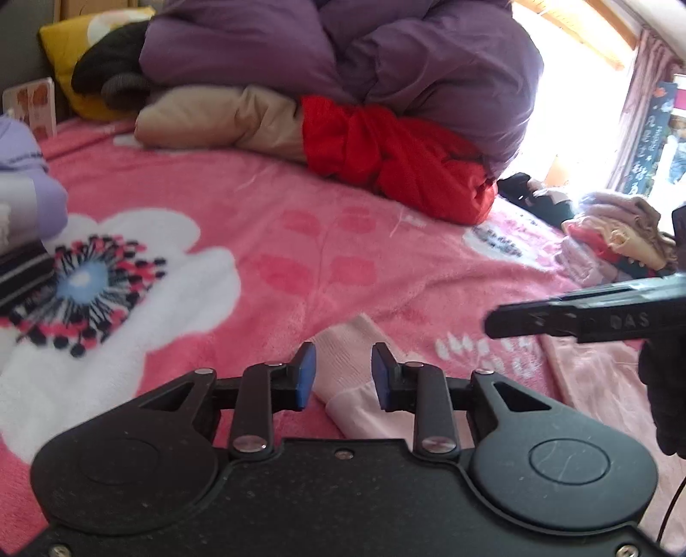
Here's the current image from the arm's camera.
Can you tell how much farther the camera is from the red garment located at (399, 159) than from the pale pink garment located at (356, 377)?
around 28 centimetres
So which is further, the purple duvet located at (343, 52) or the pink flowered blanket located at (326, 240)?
the purple duvet
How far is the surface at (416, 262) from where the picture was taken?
around 31 centimetres
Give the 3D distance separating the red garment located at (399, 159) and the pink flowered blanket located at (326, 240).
around 22 centimetres
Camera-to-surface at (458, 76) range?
around 41 centimetres
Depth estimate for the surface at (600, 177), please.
around 171 centimetres
